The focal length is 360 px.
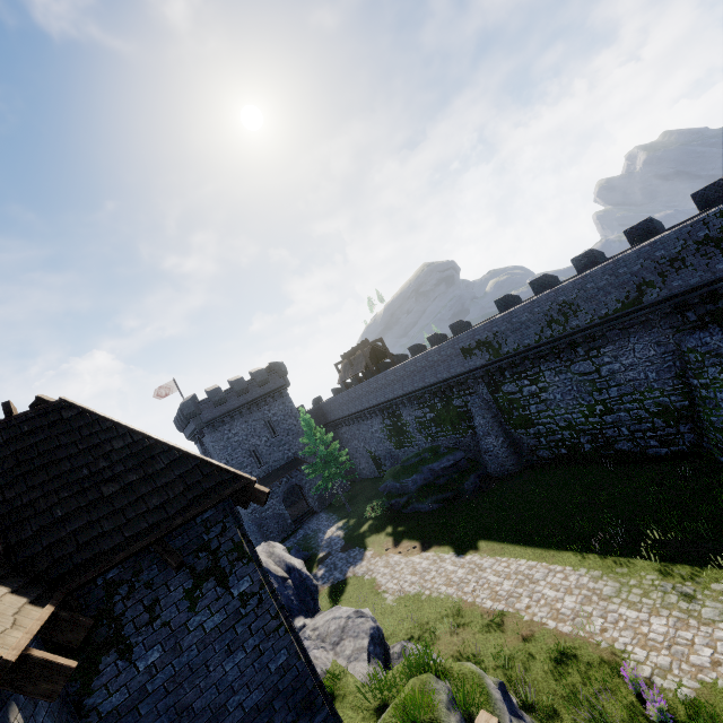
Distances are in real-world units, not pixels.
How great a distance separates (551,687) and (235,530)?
10772 millimetres

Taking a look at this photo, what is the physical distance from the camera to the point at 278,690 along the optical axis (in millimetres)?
6504

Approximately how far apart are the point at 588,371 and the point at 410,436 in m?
18.0

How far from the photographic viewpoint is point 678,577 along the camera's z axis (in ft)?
39.2

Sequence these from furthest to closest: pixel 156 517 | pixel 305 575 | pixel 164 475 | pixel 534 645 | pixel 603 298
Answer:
pixel 603 298, pixel 305 575, pixel 534 645, pixel 164 475, pixel 156 517

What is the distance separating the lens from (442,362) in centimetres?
2761

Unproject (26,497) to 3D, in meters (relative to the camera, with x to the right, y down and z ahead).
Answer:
(-5.53, 2.25, 5.96)

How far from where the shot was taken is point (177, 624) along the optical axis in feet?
20.0

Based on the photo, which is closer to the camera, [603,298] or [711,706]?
[711,706]

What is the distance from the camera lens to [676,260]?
15.4 meters

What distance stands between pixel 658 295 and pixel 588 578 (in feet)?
41.0

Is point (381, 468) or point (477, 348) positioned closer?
point (477, 348)

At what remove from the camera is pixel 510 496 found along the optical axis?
22453 mm

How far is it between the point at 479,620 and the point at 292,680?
10.5 meters

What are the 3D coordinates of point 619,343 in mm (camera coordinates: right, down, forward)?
(13311, -903, 18641)

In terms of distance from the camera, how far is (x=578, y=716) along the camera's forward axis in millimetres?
9570

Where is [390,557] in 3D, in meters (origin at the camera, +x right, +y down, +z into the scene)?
(1.80, 12.24, 22.58)

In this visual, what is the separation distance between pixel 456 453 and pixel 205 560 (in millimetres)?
23745

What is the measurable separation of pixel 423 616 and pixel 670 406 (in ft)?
51.4

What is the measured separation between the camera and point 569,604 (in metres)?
13.0

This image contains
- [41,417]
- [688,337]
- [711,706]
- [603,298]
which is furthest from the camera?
[603,298]

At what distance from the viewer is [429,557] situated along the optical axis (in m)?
20.3

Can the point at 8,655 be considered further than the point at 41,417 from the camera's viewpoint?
No
